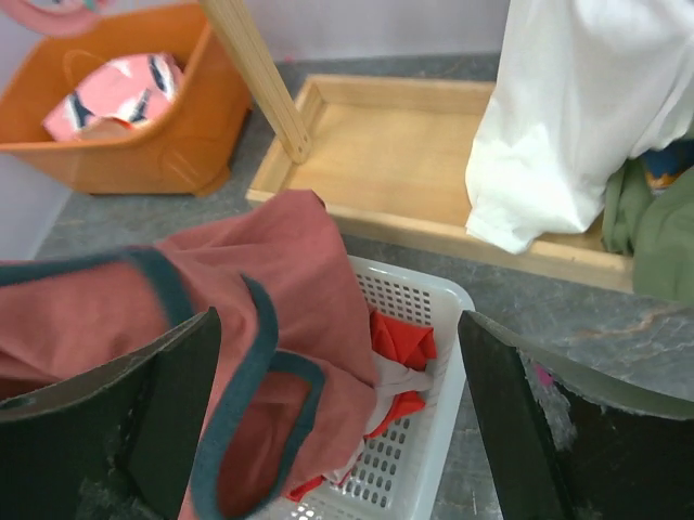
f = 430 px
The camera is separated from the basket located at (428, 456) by 0.343 m.
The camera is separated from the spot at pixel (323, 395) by 0.348 m.
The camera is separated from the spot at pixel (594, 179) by 0.400 m.
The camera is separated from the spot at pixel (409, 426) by 0.446 m.
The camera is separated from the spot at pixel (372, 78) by 0.633 m.
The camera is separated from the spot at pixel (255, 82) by 0.515 m.
